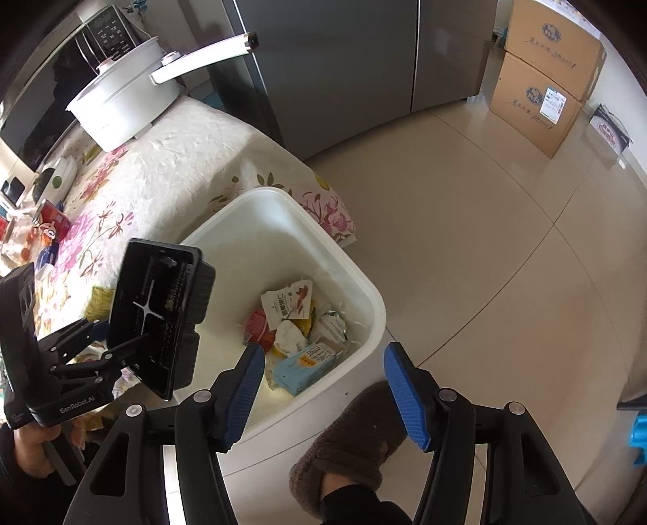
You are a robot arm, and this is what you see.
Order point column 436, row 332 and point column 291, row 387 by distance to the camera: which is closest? point column 291, row 387
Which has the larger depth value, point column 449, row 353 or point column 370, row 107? point column 370, row 107
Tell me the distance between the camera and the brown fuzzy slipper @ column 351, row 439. 13.4 inches
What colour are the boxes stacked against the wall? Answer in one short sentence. The stacked boxes are brown.
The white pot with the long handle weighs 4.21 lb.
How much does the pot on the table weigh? 4.21 lb
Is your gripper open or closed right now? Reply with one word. Open
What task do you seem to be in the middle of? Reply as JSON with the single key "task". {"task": "emptying a black container into the trash bin"}
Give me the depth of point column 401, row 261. 19.4 inches
